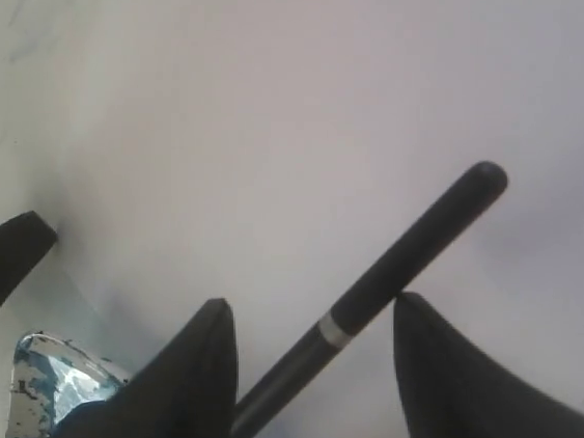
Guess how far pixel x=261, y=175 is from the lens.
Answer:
About 8.3 in.
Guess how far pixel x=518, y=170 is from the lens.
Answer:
About 5.7 in.
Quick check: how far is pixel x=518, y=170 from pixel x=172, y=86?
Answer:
About 6.8 in.
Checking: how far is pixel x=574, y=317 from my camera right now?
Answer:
About 5.3 in.
